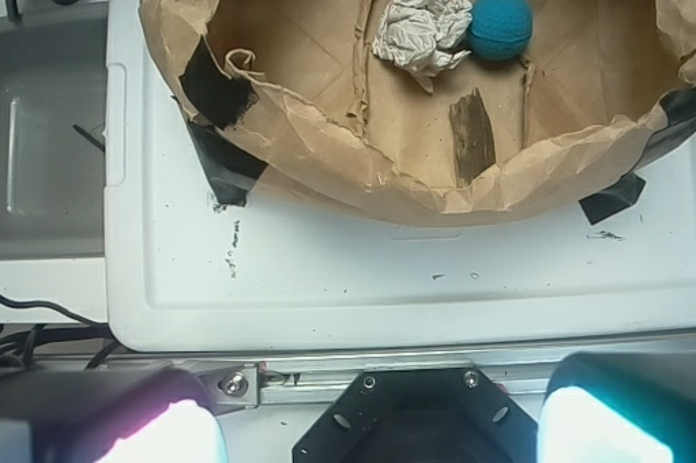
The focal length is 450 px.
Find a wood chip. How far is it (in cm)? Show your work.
Location: (471, 134)
Edges: (454, 139), (491, 134)
Span in the image = √((491 - 454)² + (139 - 134)²) = 37 px
Actual span ≈ 2.3 cm
Distance = focal length × actual span / span in the image = 450 × 2.3 / 37 = 28.0 cm
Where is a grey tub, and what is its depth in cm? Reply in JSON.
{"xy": [17, 136], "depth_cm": 34.5}
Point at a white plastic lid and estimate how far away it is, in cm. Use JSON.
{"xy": [425, 273], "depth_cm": 28.0}
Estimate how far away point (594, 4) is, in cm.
27.7
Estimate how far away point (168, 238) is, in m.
0.28
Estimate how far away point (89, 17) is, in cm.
31.1
